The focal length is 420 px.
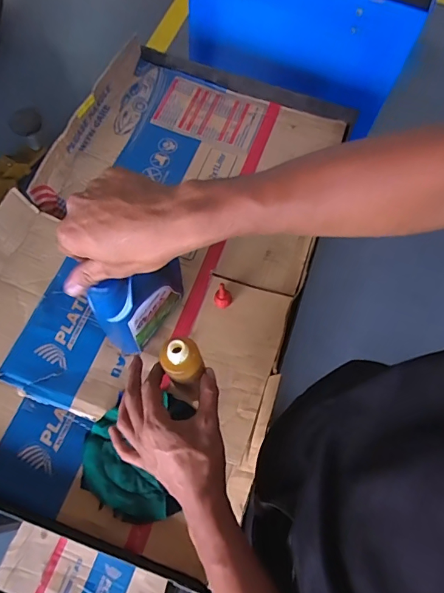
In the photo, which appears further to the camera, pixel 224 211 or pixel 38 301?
pixel 38 301

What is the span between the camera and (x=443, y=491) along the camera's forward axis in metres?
0.249

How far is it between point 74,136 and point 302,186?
1.787 ft

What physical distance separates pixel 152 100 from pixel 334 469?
741mm

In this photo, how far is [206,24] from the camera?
90.9cm

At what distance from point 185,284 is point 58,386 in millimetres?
235

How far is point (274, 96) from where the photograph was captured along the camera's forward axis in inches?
32.62

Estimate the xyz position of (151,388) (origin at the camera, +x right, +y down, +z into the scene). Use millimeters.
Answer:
(-77, 101, 464)

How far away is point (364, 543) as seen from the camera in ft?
0.930

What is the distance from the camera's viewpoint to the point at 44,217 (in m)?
0.685

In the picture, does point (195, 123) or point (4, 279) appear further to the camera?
point (195, 123)

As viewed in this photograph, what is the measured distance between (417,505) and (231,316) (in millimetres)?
422

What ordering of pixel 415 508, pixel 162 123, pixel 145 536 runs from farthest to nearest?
1. pixel 162 123
2. pixel 145 536
3. pixel 415 508

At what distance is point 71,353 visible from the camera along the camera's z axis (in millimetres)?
618

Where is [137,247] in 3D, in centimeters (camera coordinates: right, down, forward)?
(-7.2, -4.1, 35.8)

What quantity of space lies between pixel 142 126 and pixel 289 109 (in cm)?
29.0

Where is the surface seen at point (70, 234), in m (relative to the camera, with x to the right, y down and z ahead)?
(-0.127, -0.052, 0.356)

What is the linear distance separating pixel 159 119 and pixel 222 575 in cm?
73.6

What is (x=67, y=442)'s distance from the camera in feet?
1.878

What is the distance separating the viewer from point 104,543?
509mm

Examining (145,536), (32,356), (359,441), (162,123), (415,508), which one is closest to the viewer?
(415,508)

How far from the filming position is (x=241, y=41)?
919 millimetres

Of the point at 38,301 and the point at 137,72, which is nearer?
the point at 38,301
